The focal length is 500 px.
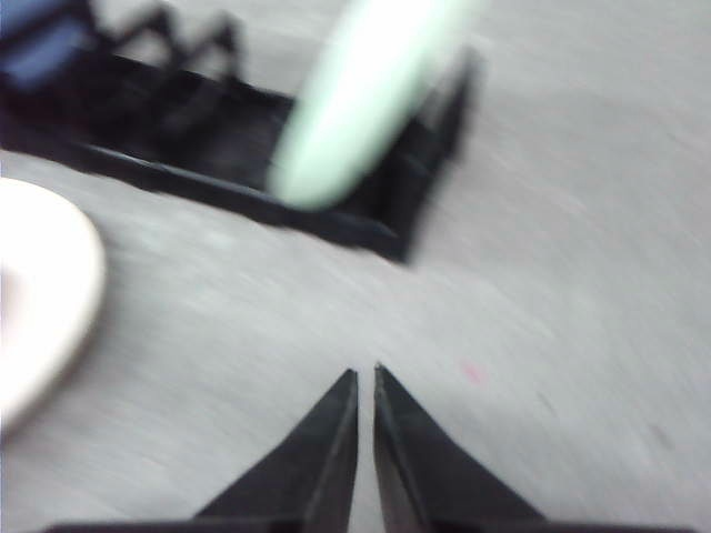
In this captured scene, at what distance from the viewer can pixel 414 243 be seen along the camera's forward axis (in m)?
0.310

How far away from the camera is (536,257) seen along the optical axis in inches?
11.95

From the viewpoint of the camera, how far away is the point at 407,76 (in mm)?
205

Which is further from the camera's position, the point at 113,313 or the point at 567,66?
the point at 567,66

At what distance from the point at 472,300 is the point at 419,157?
3.49 inches

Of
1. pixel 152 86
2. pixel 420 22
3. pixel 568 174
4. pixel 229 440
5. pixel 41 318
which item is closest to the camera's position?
pixel 420 22

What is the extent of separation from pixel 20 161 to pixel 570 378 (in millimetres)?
387

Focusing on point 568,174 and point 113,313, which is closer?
point 113,313

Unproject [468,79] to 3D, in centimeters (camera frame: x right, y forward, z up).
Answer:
(6.2, 30.4, 11.2)

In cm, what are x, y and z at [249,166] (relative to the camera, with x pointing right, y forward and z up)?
(-8.1, 35.0, 6.9)

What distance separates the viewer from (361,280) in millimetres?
292

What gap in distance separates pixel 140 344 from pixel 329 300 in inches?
3.98

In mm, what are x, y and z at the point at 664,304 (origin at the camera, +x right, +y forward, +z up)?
(167, 281, -22)

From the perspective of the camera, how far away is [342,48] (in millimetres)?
185

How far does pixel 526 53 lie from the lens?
456 millimetres

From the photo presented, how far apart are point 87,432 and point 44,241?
0.132 meters

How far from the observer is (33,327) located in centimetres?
26.8

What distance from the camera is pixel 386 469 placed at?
97 millimetres

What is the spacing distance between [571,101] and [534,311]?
8.57 inches

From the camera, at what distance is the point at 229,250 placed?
30.6cm

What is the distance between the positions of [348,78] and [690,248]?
9.59 inches

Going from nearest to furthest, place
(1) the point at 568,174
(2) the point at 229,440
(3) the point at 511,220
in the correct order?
(2) the point at 229,440
(3) the point at 511,220
(1) the point at 568,174

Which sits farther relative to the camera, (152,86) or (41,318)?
(152,86)
